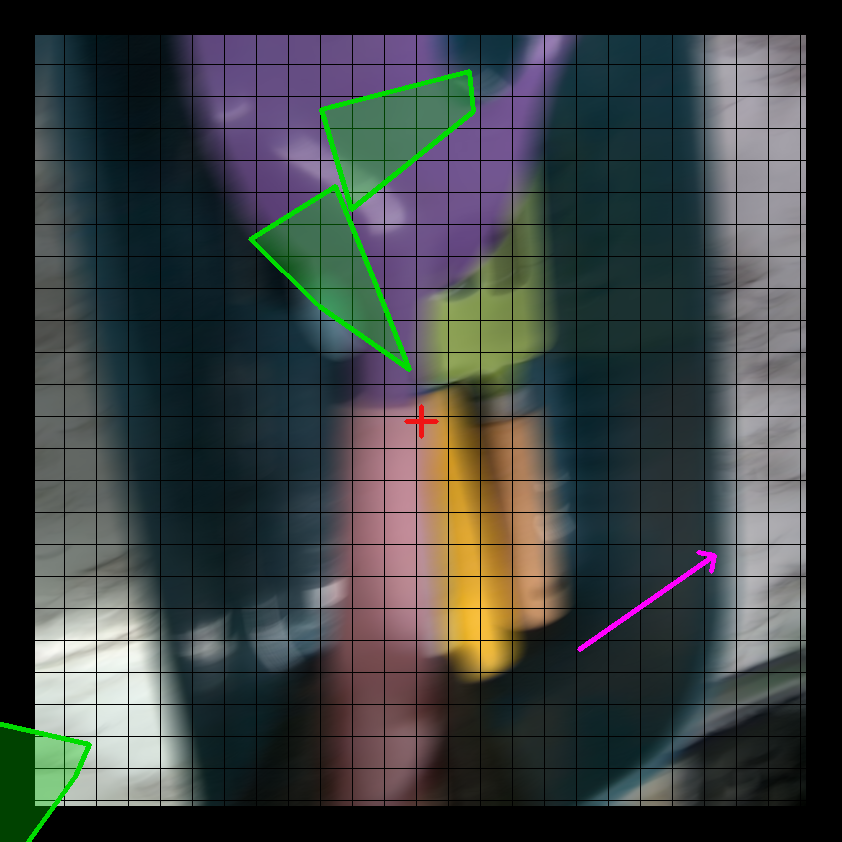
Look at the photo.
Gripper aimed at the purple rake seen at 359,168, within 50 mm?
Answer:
no
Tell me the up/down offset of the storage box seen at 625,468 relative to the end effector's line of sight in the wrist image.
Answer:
3 mm up
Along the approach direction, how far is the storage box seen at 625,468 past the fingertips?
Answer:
74 mm
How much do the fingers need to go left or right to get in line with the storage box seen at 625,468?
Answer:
93 mm right
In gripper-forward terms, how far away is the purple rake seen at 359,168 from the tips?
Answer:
18 mm
